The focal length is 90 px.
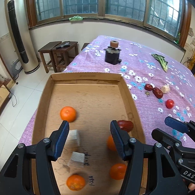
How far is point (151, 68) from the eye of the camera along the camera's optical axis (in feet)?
1.237

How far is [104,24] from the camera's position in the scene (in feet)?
3.217

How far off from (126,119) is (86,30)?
1.368 meters

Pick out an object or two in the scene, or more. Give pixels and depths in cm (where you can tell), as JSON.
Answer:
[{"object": "tower fan", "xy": [20, 40], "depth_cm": 89.4}, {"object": "brown knob", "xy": [114, 44], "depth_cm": 30.5}, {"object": "green vegetable", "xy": [161, 62], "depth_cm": 40.6}, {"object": "red tomato", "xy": [170, 103]}, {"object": "large red date", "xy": [125, 125], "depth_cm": 17.5}, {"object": "cardboard box", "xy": [88, 77], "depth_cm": 25.0}]

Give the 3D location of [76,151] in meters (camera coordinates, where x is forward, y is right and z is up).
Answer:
(0.153, -0.039, -0.103)

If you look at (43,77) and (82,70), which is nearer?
(82,70)

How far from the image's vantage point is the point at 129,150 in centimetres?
7.0

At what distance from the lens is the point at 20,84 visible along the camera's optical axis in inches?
49.75

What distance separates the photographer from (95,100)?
0.232 m

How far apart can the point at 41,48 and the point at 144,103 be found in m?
1.534

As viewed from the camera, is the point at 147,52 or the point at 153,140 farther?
the point at 147,52

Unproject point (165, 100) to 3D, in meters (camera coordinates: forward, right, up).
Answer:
(0.262, 0.241, -0.010)

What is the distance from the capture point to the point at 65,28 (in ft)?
3.584

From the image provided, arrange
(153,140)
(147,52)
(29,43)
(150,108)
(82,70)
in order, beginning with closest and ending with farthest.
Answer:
(153,140)
(150,108)
(82,70)
(147,52)
(29,43)

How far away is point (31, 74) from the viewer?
4.655 ft

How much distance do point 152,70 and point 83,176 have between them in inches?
18.10

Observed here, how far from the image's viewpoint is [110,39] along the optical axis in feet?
1.806

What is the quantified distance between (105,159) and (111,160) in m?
0.011
